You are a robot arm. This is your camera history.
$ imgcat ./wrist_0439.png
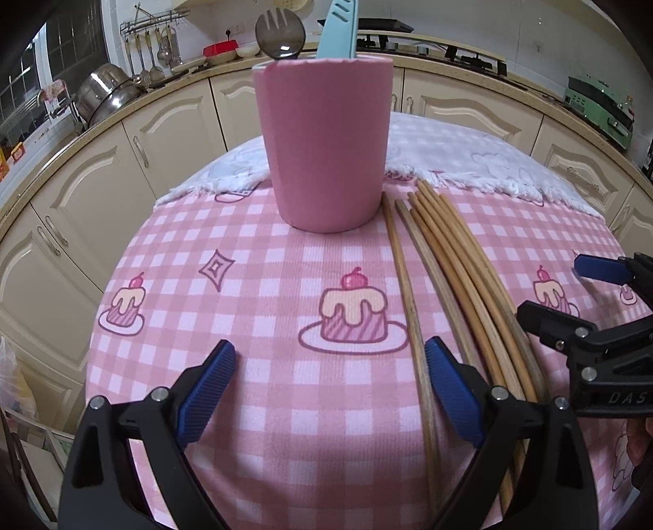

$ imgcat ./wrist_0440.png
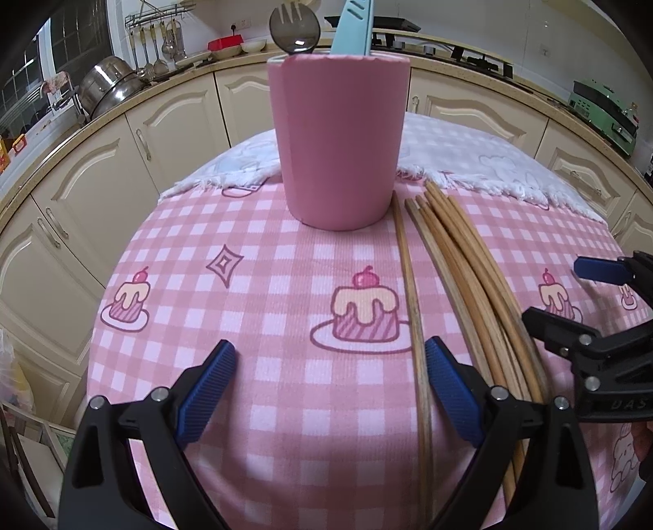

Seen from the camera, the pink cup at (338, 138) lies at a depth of 11.3 centimetres.
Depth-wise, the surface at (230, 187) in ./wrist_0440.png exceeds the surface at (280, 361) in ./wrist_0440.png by 8.8 centimetres.
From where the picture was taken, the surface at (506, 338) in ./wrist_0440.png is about 10.7 centimetres away.
